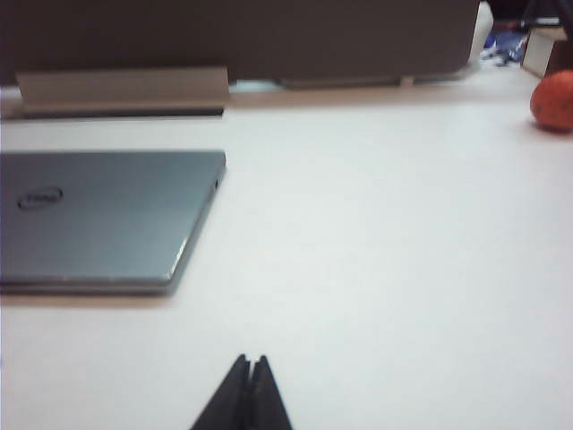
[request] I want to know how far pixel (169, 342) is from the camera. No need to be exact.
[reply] 27cm
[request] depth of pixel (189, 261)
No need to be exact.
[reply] 34cm
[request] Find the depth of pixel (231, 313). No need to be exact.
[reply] 29cm
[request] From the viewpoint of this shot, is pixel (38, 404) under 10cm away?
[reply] No
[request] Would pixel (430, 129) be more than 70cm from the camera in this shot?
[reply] No
